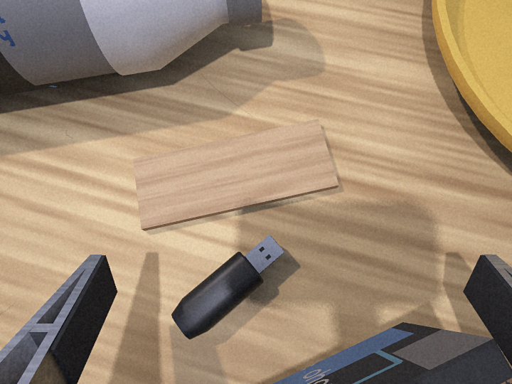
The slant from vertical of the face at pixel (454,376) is 90 degrees.
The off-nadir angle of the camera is 17 degrees.
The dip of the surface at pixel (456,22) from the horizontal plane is 22 degrees.
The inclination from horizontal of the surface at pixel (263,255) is 0 degrees.
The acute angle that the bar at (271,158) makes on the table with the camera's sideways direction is 13 degrees.
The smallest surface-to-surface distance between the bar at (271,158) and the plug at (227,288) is 1.4 cm.
